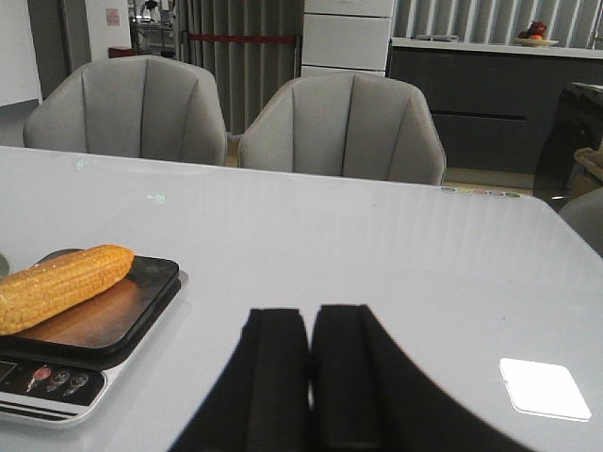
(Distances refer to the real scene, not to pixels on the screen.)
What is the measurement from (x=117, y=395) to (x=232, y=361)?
0.307 metres

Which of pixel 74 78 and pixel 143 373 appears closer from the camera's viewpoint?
pixel 143 373

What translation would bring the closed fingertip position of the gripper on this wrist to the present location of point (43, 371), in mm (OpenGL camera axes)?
(-186, -81, -220)

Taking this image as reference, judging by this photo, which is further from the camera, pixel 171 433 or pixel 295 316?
pixel 171 433

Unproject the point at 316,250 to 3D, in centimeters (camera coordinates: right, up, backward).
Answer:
(2.3, -4.5, -59.7)

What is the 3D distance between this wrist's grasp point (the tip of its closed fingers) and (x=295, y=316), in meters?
0.014

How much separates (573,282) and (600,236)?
21.0 centimetres

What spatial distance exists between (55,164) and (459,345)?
775 mm

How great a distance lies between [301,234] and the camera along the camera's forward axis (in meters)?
0.637

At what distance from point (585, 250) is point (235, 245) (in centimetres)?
47.5

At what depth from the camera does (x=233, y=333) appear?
42.6cm

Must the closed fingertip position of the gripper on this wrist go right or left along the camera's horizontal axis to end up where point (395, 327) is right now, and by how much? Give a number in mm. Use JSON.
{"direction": "right", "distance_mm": 91}

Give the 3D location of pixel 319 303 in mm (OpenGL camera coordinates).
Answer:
(22, -92, -482)

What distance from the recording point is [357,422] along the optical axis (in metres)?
0.074

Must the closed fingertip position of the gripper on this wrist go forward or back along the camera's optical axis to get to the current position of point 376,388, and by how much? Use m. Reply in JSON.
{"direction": "back", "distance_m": 0.036}

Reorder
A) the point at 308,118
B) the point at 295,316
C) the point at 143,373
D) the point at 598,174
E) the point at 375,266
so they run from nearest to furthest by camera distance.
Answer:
the point at 295,316 → the point at 143,373 → the point at 375,266 → the point at 308,118 → the point at 598,174

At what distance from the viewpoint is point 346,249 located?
0.604 meters

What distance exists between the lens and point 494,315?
1.571ft

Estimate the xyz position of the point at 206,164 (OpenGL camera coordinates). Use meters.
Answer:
(-0.222, 0.123, -1.121)

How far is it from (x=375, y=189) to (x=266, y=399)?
2.524 ft

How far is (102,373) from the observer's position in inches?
13.31

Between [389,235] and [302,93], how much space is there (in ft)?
2.042

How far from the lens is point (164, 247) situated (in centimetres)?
58.3

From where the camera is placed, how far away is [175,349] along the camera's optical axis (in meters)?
0.402

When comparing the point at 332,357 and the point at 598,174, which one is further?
the point at 598,174

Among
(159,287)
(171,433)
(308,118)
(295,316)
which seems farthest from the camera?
(308,118)

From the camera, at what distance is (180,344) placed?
409mm
